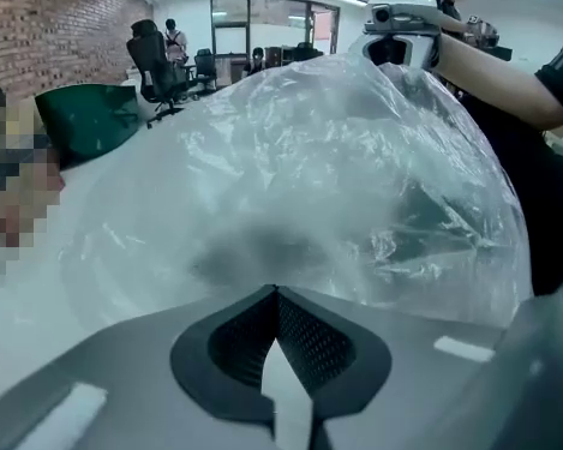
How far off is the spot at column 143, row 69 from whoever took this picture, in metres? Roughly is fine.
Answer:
~1.10 m
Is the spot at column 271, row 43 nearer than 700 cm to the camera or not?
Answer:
Yes
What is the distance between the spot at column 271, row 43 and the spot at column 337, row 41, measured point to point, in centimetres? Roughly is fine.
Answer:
~195 cm
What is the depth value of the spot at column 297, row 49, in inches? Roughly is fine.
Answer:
~106 in
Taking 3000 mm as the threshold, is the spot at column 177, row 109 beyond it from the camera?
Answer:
No
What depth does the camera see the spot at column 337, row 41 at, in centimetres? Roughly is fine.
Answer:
~342 cm
